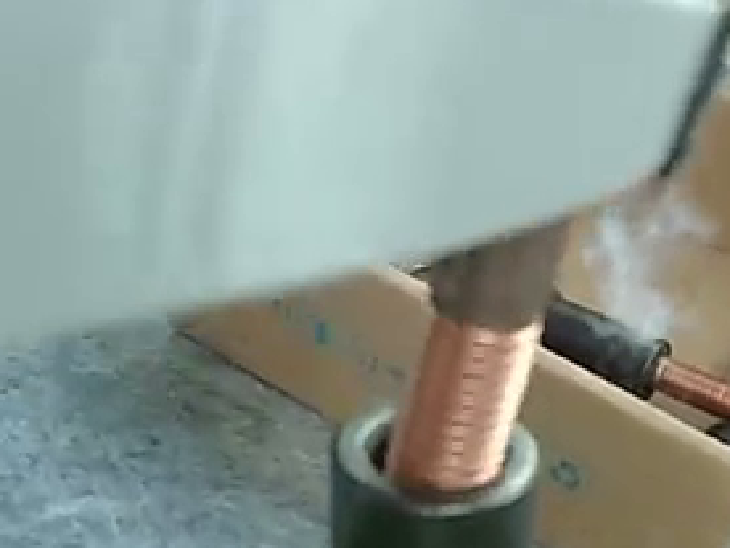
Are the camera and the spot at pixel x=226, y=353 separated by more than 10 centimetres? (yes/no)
Yes

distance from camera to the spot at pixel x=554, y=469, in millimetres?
249 millimetres

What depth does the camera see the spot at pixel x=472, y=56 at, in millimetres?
64 millimetres

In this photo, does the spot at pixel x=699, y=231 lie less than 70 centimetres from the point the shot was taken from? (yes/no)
Yes

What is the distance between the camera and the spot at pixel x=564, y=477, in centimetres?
25.0 centimetres

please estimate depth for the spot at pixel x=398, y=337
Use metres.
0.261 metres

